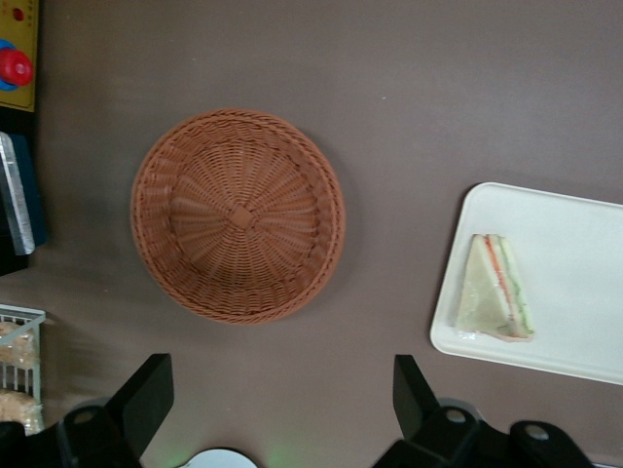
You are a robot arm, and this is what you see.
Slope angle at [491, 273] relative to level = 5°
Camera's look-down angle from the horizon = 78°
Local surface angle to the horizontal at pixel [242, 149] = 9°
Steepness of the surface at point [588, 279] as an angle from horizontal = 0°
